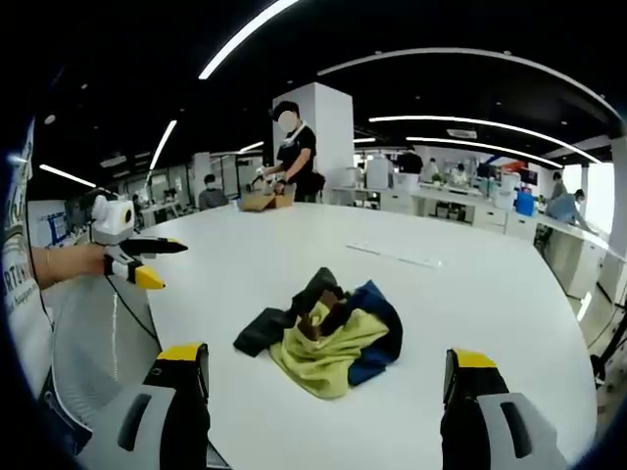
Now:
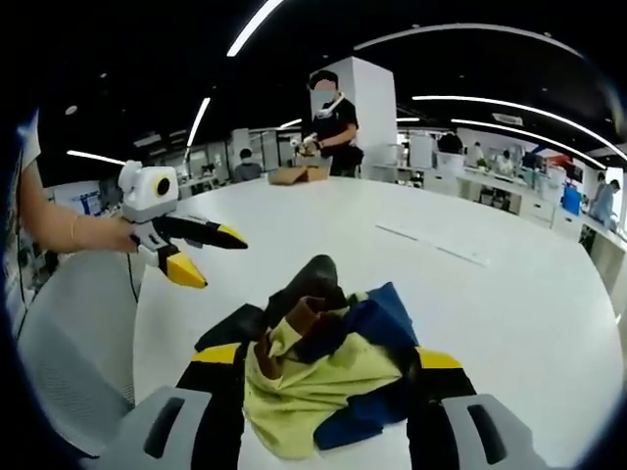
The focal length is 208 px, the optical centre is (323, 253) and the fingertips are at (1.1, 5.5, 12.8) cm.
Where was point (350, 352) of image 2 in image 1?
[356, 319]
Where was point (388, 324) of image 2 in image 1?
[376, 301]
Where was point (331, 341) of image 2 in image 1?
[342, 317]
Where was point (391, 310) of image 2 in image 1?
[376, 293]
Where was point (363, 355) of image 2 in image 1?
[365, 319]
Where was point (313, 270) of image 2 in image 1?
[321, 277]
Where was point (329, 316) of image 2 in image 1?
[337, 303]
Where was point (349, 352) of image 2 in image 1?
[356, 319]
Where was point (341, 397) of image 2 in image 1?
[357, 348]
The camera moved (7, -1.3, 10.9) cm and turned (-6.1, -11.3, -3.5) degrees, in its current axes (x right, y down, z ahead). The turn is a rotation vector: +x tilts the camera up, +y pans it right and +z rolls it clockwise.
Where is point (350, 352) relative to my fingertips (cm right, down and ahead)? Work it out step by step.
Match in image 1: (356, 319)
Lens distortion: small
Without the rotation = (356, 319) rotated by (6.1, 11.3, 3.5) degrees = (395, 301)
Disparity in y = 301 - 352 = -51 px
Pixels from centre = 301 - 253 = 48 px
Depth = (focal length * move down - pixels from centre * move ahead) / disparity = (208 * (-1.3) - 48 * 10.9) / (-51) = (-270.4 - 523.2) / (-51) = -793.6 / (-51) = 15.6 cm
Right of the camera: about 2.2 cm
Down from the camera: about 8.3 cm
Offset = (right, down, depth) - fingertips = (2.2, 8.3, 15.6) - (1.1, 5.5, 12.8) = (1.1, 2.8, 2.8) cm
Between the fingers? no
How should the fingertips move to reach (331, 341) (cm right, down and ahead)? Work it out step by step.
Match in image 1: (342, 317)
Lens distortion: small
Without the rotation = (342, 317) rotated by (6.1, 11.3, 3.5) degrees = (380, 298)
Disparity in x = 380 - 331 = 49 px
Pixels from centre = 380 - 323 = 57 px
Depth = (focal length * move right - pixels from centre * move ahead) / disparity = (208 * 7 - 57 * 10.9) / 49 = (1456 - 621.3) / 49 = 834.7 / 49 = 17.0 cm
Right of the camera: about 0.7 cm
Down from the camera: about 7.7 cm
Offset = (right, down, depth) - fingertips = (0.7, 7.7, 17.0) - (1.1, 5.5, 12.8) = (-0.4, 2.2, 4.2) cm
Between the fingers? no
